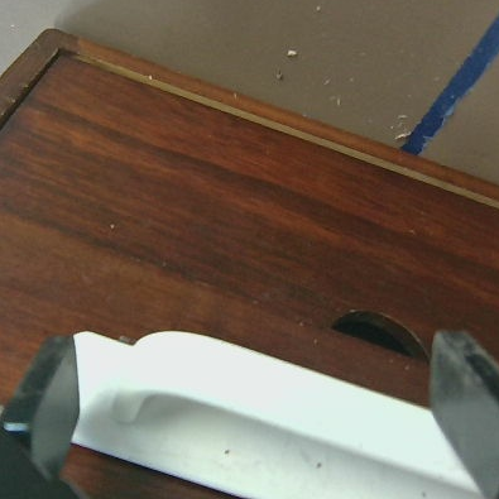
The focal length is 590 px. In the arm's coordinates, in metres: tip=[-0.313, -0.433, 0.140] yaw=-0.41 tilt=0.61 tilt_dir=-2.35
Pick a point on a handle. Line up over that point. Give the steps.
Handle: at (302, 399)
Spot straight below the gripper: (320, 59)
Offset right in the picture ≈ 0.015 m, after correcting for the viewing angle (in raw pixels, the point is left of the landing spot)
Offset up in the picture ≈ -0.023 m
Picture right, in the arm's axes = (cos(yaw), sin(yaw)) = (cos(-0.41), sin(-0.41)) = (0.917, -0.399)
Picture up, in the arm's axes = (-sin(yaw), cos(yaw)) = (0.399, 0.917)
Move = offset right * picture right + offset up * picture up = 0.015 * (0.917, -0.399) + (-0.023) * (0.399, 0.917) = (0.005, -0.027) m
Target = tip + move = (-0.313, -0.433) + (0.005, -0.027) = (-0.308, -0.460) m
Length of the move = sqrt(0.005^2 + (-0.027)^2) = 0.027 m
Already lined up (within 0.02 m)? 0.027 >= 0.02, so no
